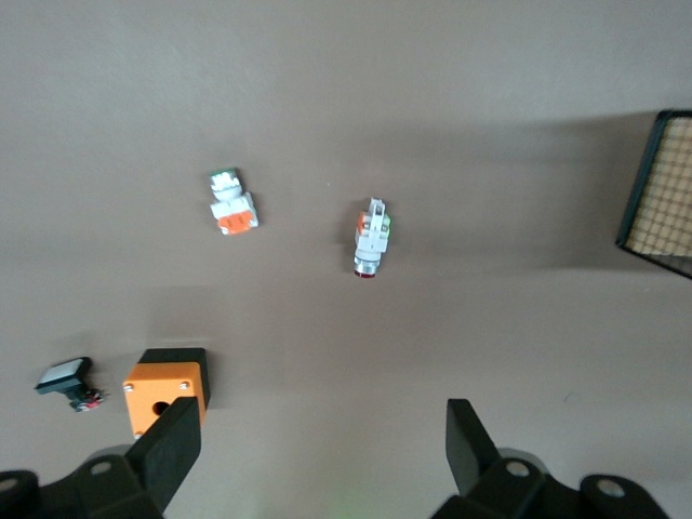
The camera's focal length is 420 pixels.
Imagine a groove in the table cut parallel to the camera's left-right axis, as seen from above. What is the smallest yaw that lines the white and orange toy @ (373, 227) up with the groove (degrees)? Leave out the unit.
80
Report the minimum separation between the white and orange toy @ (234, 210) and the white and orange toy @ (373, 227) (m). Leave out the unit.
0.101
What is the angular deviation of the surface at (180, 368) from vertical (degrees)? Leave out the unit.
3
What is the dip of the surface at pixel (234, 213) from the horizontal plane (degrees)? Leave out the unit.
3
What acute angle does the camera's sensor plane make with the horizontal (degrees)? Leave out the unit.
20
